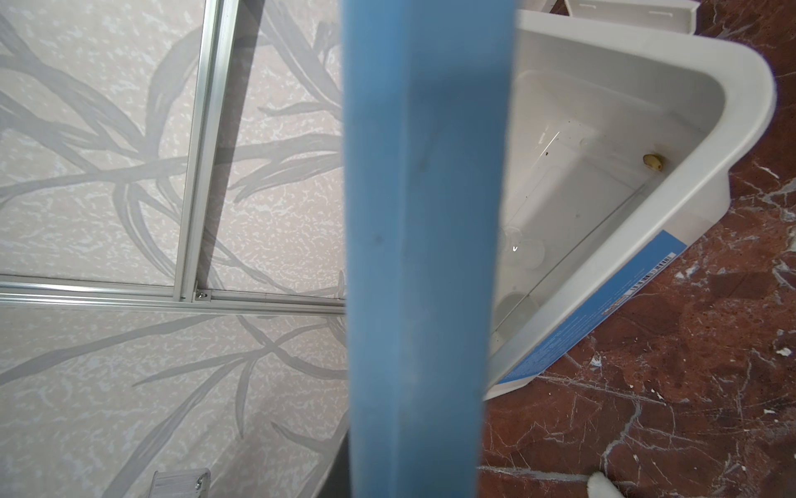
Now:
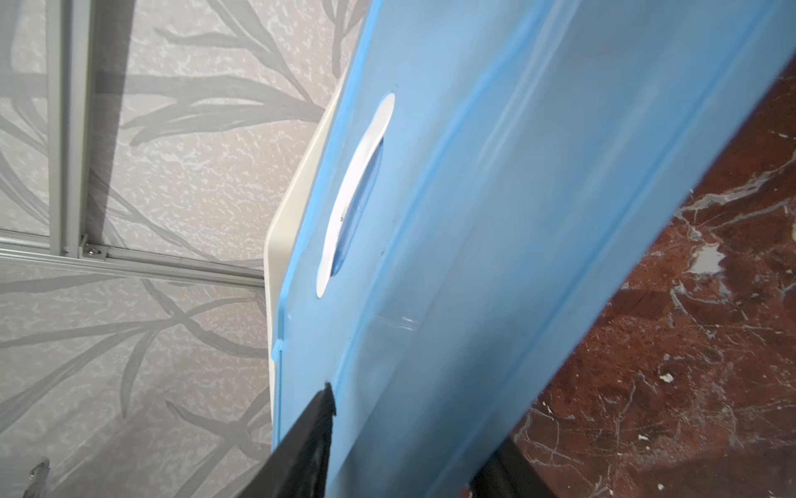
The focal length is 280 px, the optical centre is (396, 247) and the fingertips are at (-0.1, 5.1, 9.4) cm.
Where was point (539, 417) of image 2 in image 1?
[650, 404]
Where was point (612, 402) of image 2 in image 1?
[728, 381]
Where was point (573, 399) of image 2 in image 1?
[684, 382]
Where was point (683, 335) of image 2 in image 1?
[793, 310]
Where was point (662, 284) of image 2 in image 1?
[762, 264]
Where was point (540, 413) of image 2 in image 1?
[650, 401]
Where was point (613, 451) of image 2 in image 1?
[739, 428]
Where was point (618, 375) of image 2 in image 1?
[730, 355]
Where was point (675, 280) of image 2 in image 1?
[775, 259]
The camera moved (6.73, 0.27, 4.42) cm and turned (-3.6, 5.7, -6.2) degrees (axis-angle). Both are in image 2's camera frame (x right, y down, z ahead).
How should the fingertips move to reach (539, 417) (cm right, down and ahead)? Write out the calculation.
Match in image 1: (650, 404)
Lens distortion: small
Corrected for the turn = (650, 404) rotated by (3.6, -5.7, 6.2) degrees = (581, 393)
Disparity in x = 581 - 539 = 42 px
Pixels from centre = 581 - 396 = 185 px
Depth = (focal length * move right - pixels from centre * move ahead) / disparity = (280 * 6.73 - 185 * 4.42) / 42 = (1884.4 - 817.7) / 42 = 1066.7 / 42 = 25.4 cm
Right of the camera ~ 13.0 cm
Down from the camera ~ 14.4 cm
Offset = (right, down, depth) - fingertips = (13.0, 14.4, 25.4) - (-0.1, 5.1, 9.4) = (13.1, 9.3, 16.0) cm
Would closing now pinch that exact spot? no
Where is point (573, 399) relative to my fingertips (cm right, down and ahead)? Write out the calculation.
Match in image 1: (684, 382)
Lens distortion: small
Corrected for the turn = (684, 382) rotated by (3.6, -5.7, 6.2) degrees = (612, 376)
Disparity in x = 612 - 573 = 39 px
Pixels from centre = 612 - 396 = 216 px
Depth = (focal length * move right - pixels from centre * move ahead) / disparity = (280 * 6.73 - 216 * 4.42) / 39 = (1884.4 - 954.72) / 39 = 929.68 / 39 = 23.8 cm
Right of the camera ~ 15.1 cm
Down from the camera ~ 12.1 cm
Offset = (right, down, depth) - fingertips = (15.1, 12.1, 23.8) - (-0.1, 5.1, 9.4) = (15.2, 7.0, 14.4) cm
Would closing now pinch that exact spot? no
